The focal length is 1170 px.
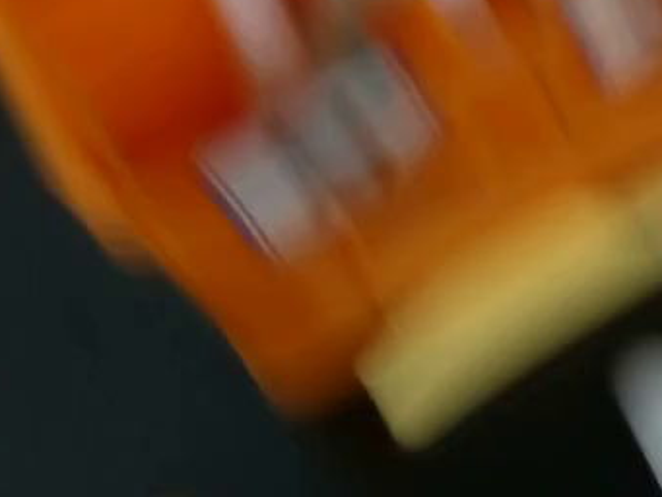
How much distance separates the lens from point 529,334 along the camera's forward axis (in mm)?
295

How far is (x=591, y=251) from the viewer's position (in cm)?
29.8

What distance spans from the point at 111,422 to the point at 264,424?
0.041m

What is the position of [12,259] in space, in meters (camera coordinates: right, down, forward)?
(-0.089, 0.003, 0.341)

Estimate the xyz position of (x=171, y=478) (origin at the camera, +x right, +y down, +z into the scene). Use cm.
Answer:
(-4.0, 5.8, 30.5)

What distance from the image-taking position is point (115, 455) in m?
0.311

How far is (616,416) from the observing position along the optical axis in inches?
11.13

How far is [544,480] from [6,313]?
15.5cm

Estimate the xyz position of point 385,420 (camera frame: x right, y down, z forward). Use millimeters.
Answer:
(14, 44, 299)

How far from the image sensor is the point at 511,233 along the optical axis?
30.2cm

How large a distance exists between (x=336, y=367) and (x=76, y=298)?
0.079 metres

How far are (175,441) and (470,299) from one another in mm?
84

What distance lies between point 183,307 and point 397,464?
75 millimetres

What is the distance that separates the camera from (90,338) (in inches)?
12.85

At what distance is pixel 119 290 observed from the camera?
33.1 centimetres

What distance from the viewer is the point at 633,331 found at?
11.44 inches

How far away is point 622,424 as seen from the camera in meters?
0.282

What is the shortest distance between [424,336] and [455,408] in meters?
0.020
